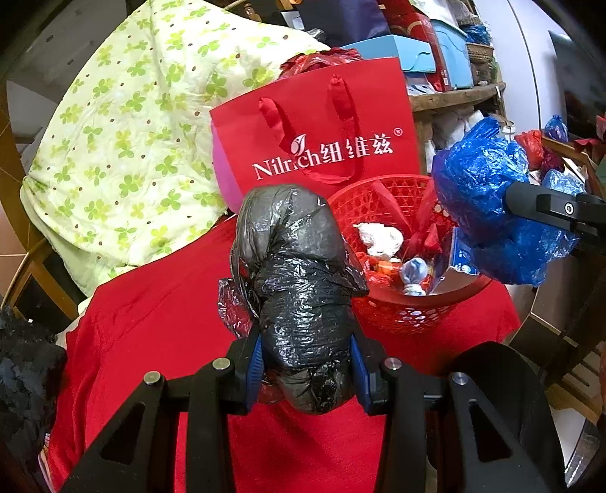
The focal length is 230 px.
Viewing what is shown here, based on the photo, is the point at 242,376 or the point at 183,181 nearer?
the point at 242,376

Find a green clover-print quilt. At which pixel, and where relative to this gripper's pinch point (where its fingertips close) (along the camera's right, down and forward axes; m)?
(125, 125), offset (-0.809, -0.648, 0.563)

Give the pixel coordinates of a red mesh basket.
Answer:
(398, 315)

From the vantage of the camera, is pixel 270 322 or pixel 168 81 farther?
pixel 168 81

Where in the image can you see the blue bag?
(489,205)

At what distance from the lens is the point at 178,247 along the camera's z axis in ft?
2.755

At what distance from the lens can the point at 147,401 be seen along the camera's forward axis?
50 millimetres

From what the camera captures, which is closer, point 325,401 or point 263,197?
point 325,401

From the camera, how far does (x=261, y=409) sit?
0.264 metres

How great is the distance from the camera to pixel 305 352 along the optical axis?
0.294 feet

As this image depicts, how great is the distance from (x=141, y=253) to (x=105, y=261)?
25.4 centimetres

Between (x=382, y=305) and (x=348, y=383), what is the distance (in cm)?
13.8

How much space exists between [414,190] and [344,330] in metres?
0.317

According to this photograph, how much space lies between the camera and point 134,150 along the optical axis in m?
0.765

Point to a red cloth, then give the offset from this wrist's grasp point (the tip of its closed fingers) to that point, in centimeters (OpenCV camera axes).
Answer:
(163, 334), offset (-31.7, 13.5, 31.3)

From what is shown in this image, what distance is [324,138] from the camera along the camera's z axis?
0.362 meters

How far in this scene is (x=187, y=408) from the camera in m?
0.062

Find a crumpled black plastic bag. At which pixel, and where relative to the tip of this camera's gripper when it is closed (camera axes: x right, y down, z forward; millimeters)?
(299, 281), offset (-1, -25, -29)

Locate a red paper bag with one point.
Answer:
[322,129]

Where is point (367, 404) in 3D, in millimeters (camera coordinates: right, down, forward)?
(22, 47, 64)

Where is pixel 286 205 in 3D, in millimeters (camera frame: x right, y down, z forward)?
(-8, -26, 110)

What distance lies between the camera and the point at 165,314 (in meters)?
0.496

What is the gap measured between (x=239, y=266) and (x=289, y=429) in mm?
240
